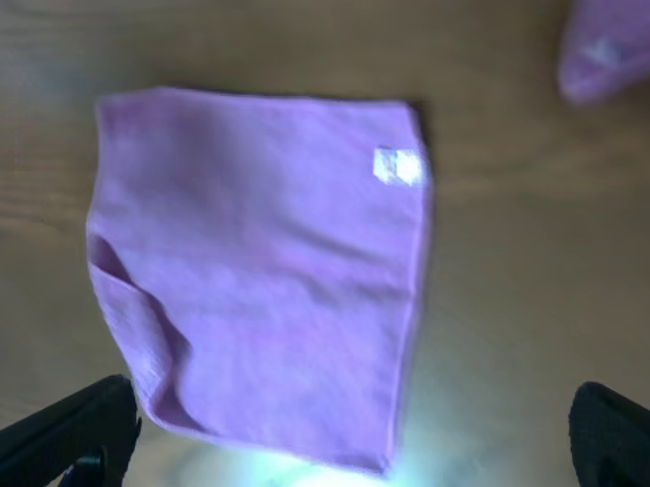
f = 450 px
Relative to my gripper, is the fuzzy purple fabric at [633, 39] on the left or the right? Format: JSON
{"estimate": "right"}
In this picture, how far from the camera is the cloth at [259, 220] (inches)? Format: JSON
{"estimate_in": 15.0}
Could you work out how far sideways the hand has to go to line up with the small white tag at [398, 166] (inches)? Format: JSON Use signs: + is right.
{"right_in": 1.4}
